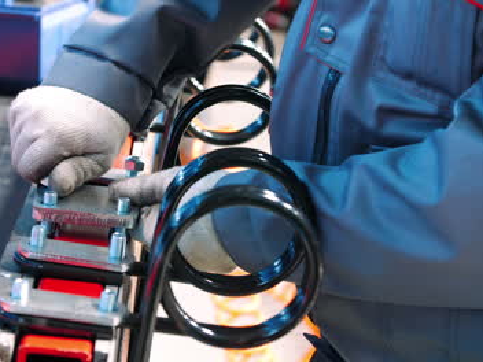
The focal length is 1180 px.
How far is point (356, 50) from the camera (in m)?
1.04
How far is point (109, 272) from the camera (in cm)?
105.3
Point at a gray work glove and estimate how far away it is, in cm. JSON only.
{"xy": [194, 236], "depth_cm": 109.4}
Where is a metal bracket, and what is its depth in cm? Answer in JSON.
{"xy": [54, 305], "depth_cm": 98.3}
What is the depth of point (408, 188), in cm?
97.8
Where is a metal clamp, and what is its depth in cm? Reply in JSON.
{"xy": [85, 210], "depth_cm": 111.2}
